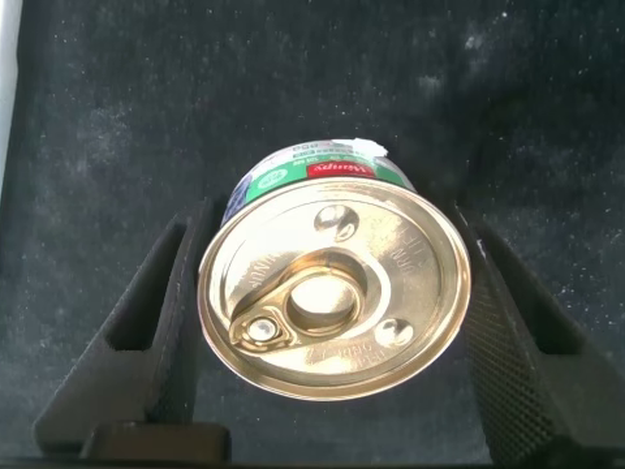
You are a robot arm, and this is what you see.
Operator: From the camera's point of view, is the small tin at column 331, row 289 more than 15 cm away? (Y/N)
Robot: N
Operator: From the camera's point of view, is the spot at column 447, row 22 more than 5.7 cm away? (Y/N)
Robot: Y
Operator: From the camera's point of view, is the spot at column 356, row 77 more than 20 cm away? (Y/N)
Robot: N
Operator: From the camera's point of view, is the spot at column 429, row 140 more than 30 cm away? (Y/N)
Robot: N
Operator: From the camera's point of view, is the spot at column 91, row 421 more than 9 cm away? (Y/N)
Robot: N
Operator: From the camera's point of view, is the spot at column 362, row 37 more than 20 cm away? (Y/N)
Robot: N
